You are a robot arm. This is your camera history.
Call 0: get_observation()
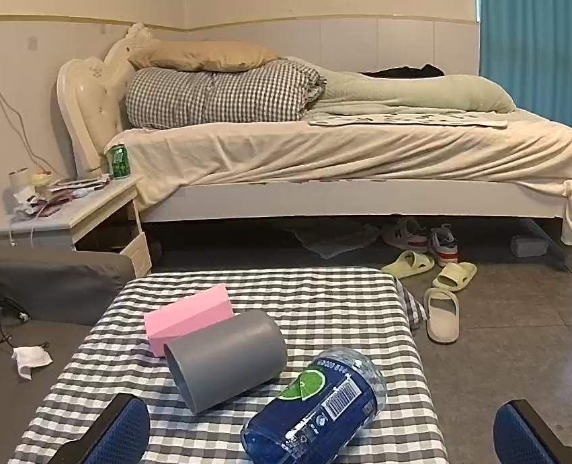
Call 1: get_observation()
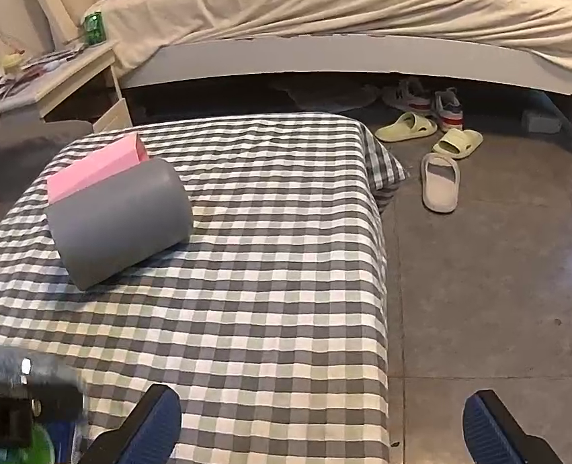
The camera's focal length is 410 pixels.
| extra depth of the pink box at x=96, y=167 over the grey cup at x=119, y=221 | 0.06 m |
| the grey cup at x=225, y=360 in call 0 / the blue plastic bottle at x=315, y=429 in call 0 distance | 0.11 m |
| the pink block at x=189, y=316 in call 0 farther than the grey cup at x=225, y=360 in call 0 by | 0.07 m |
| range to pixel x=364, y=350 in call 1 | 0.23 m |
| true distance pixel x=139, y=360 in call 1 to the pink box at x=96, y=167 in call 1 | 0.18 m |
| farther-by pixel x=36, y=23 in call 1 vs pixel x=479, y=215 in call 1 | 0.17 m |
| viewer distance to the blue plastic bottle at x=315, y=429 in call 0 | 0.26 m |
